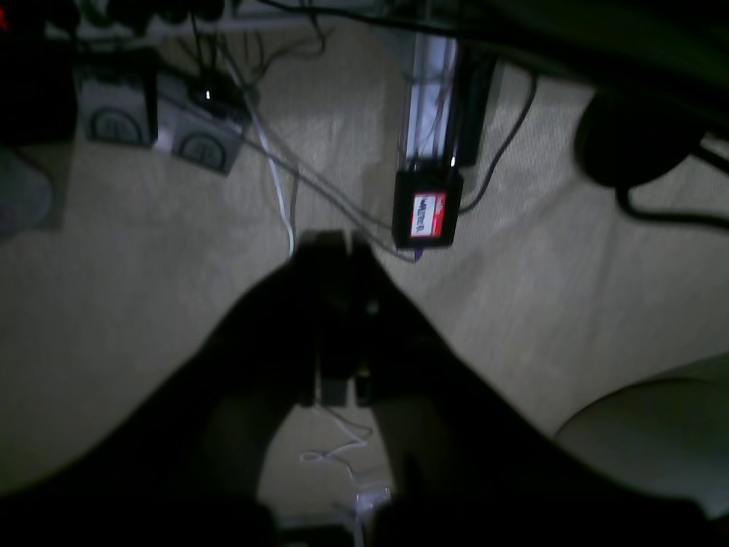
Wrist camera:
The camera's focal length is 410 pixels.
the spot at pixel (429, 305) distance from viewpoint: 92.8 cm
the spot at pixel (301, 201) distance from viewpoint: 72.1 cm
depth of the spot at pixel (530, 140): 73.4 cm
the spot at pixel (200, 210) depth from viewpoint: 70.7 cm
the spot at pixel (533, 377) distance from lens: 108.7 cm
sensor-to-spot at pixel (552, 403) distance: 115.3 cm
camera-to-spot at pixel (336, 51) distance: 59.8 cm
